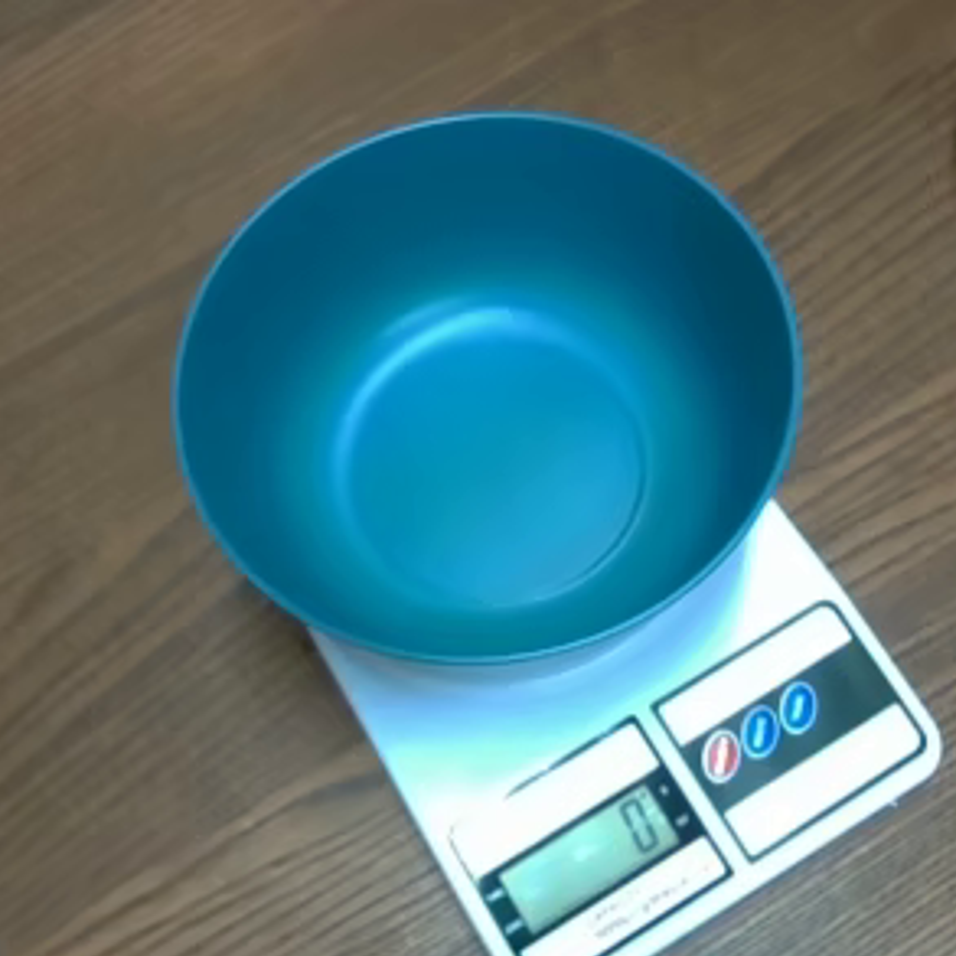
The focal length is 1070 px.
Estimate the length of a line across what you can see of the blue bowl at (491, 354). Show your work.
Physical size ≈ 16.5 cm
Opposite edges: (177, 388), (797, 388)
Size in the image = 797 - 177 = 620 px
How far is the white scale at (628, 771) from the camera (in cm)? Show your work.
Physical size ≈ 15.1 cm
Opposite edges: (424, 834), (844, 594)
Size in the image = sqrt((844 - 424)^2 + (834 - 594)^2) = 484 px
Distance from the camera = focal length * physical size / size in the image = 1070 * 15.1 / 484 = 33.4 cm
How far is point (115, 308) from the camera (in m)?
0.421
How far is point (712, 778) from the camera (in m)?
0.322
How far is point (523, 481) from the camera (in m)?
0.340
